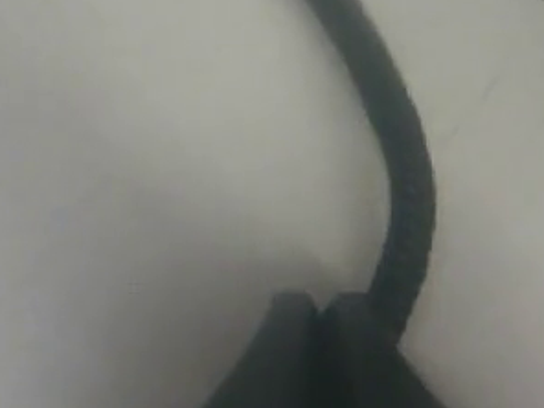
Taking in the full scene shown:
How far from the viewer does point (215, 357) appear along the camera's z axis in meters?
0.139

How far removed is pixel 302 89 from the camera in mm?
146

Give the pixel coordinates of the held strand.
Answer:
(346, 11)

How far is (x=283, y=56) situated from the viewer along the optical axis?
0.483ft

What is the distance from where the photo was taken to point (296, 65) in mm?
147

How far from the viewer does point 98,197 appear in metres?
0.142

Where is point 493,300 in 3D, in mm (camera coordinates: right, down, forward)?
(35, 15, 142)

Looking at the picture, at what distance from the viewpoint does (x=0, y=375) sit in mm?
137

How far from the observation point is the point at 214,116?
0.145m

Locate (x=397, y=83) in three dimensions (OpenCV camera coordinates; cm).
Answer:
(2.1, -2.0, 14.7)

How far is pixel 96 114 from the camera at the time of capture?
5.68 inches

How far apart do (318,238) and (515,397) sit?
39 millimetres

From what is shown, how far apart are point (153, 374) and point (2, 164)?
40 millimetres

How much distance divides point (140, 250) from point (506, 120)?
63 mm

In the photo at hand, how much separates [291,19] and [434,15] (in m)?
0.024
